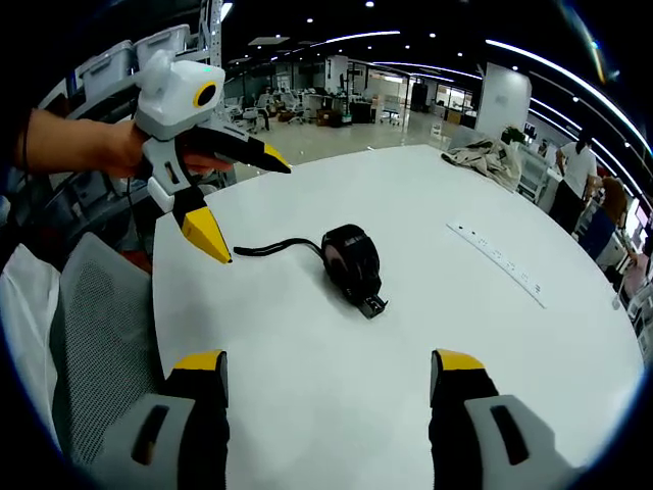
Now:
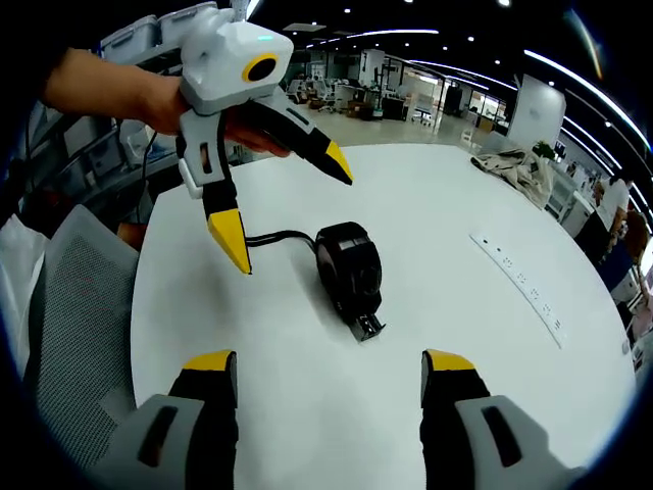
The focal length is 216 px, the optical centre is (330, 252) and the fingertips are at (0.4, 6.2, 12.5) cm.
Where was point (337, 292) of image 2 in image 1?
[345, 282]
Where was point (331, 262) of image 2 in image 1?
[339, 257]
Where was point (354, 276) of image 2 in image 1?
[359, 264]
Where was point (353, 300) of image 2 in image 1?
[360, 285]
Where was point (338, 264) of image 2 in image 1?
[345, 258]
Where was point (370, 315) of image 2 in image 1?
[374, 296]
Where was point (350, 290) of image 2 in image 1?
[358, 277]
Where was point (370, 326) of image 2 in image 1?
[376, 304]
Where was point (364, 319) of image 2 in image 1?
[370, 299]
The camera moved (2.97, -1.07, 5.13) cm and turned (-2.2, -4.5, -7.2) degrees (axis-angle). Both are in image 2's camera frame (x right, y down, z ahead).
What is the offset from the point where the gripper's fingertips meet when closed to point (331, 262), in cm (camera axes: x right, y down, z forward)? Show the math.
Same point in image 1: (339, 257)
Lens distortion: small
Corrected for the turn = (339, 257) rotated by (2.2, 4.5, 7.2) degrees = (356, 251)
Shift in x = 356 - 331 = 25 px
Pixels from centre = 356 - 330 = 26 px
Depth = (focal length * move right - pixels from centre * move ahead) / shift = (216 * 2.97 - 26 * 5.13) / 25 = (641.52 - 133.38) / 25 = 508.14 / 25 = 20.3 cm
Right of the camera = (x - centre x) * depth / focal length = (331 - 330) * 20.3 / 216 = 0.1 cm
Down from the camera = (y - centre y) * depth / focal length = (262 - 252) * 20.3 / 216 = 0.9 cm
From the fingertips = (right, down, depth) - fingertips = (0.1, 0.9, 20.3) - (0.4, 6.2, 12.5) = (-0.3, -5.3, 7.8) cm
Between the fingers? no
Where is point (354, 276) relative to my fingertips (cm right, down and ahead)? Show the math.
Same point in image 1: (359, 264)
Lens distortion: small
Corrected for the turn = (359, 264) rotated by (2.2, 4.5, 7.2) degrees = (375, 260)
Shift in x = 375 - 354 = 21 px
Pixels from centre = 375 - 330 = 45 px
Depth = (focal length * move right - pixels from centre * move ahead) / shift = (216 * 2.97 - 45 * 5.13) / 21 = (641.52 - 230.85) / 21 = 410.67 / 21 = 19.6 cm
Right of the camera = (x - centre x) * depth / focal length = (354 - 330) * 19.6 / 216 = 2.2 cm
Down from the camera = (y - centre y) * depth / focal length = (276 - 252) * 19.6 / 216 = 2.2 cm
From the fingertips = (right, down, depth) - fingertips = (2.2, 2.2, 19.6) - (0.4, 6.2, 12.5) = (1.8, -4.0, 7.1) cm
Between the fingers? no
